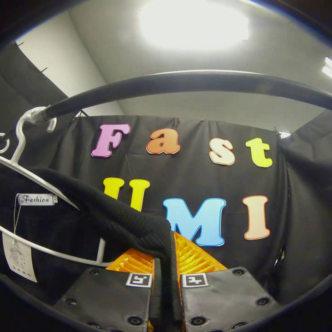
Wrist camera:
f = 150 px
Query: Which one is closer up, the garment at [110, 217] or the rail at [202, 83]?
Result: rail
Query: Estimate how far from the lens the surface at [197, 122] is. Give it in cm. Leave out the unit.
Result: 110.5
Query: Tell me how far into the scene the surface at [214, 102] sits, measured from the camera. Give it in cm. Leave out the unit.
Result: 222.1
